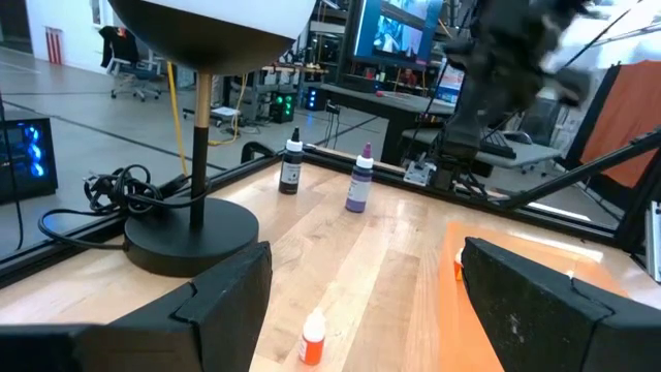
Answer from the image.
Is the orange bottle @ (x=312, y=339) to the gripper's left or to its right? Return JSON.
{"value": "left"}
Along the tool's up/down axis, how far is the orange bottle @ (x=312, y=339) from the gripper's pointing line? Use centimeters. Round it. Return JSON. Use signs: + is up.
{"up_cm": -15}
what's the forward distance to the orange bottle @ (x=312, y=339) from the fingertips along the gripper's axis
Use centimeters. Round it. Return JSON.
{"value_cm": 12}
